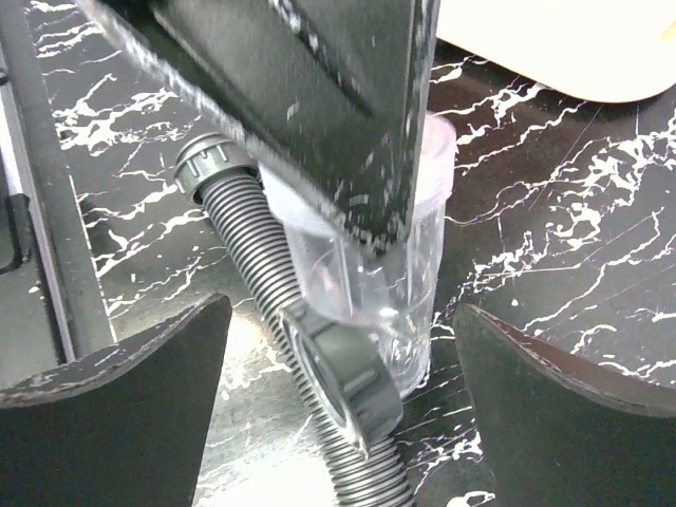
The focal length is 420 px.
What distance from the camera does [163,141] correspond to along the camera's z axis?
380 millimetres

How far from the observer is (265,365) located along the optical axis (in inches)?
12.02

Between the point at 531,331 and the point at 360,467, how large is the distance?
0.160 m

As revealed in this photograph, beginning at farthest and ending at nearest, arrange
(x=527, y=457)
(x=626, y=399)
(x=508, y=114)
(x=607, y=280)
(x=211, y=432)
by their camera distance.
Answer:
(x=508, y=114) > (x=607, y=280) > (x=211, y=432) > (x=527, y=457) > (x=626, y=399)

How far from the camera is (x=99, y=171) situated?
1.215 feet

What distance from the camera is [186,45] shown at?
0.076 meters

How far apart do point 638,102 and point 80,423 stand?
476 mm

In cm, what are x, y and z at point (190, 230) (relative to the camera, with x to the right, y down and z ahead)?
(-12.7, -2.3, 34.7)

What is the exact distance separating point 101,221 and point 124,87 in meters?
0.147

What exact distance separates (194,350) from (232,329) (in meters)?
0.202

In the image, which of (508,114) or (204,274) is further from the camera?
(508,114)

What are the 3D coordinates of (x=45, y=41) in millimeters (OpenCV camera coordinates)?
(-311, -227, 430)

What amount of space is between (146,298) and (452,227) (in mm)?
253

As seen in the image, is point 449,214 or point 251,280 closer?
point 251,280

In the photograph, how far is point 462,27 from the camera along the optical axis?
38.5 cm

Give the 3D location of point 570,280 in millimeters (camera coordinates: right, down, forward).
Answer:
(179, 17, 321)

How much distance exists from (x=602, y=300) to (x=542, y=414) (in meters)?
0.280

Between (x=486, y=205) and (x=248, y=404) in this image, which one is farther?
(x=486, y=205)

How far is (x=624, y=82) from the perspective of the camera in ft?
1.162

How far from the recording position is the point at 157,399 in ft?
0.315

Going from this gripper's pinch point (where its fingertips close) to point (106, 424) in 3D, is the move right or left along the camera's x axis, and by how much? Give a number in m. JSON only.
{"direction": "left", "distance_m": 0.042}

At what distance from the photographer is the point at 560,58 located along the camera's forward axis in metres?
0.365

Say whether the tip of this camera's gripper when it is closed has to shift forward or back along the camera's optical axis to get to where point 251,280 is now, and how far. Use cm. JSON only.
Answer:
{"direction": "forward", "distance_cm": 14.5}

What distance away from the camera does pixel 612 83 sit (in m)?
0.355

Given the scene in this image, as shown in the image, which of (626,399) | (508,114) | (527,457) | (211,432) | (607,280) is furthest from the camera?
(508,114)

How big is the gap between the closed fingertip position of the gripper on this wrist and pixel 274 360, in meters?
0.174

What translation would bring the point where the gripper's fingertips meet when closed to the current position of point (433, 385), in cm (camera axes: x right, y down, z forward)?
(6.7, 7.2, 14.8)
